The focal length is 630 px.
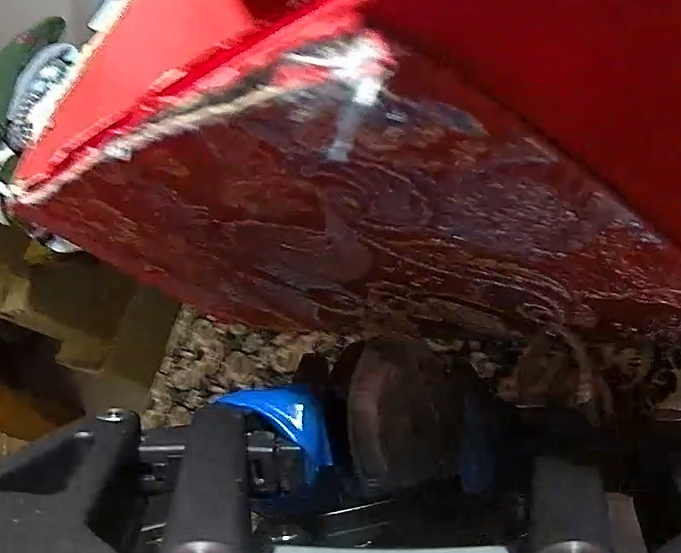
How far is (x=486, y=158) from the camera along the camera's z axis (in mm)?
99

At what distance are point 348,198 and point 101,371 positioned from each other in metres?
1.330

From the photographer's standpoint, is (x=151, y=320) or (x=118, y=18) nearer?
(x=118, y=18)

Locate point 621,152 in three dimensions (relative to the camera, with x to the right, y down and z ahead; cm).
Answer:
(4.2, -1.8, 8.8)

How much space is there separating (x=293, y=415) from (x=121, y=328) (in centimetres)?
127.5

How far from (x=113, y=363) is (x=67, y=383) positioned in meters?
1.454

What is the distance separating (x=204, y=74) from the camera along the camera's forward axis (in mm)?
114

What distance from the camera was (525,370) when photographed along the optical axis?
188 millimetres

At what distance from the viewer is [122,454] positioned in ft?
0.278

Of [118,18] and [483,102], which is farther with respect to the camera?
[118,18]

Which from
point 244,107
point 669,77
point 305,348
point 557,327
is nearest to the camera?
point 669,77

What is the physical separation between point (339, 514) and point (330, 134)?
69 millimetres

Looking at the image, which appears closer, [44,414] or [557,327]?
[557,327]

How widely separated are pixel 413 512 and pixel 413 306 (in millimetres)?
86

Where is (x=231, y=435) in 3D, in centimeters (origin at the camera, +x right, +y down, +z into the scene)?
(-1.6, 2.3, 8.8)

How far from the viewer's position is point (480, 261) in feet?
0.462

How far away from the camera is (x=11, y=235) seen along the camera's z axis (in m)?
1.127

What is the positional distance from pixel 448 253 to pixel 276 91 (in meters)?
0.062

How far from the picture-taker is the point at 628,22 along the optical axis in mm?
65

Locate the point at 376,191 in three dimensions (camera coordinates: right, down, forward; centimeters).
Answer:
(0.7, -1.6, 12.3)

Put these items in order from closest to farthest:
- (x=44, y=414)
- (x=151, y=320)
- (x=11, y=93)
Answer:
1. (x=11, y=93)
2. (x=151, y=320)
3. (x=44, y=414)

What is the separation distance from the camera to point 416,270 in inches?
6.24

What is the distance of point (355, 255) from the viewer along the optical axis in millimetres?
162
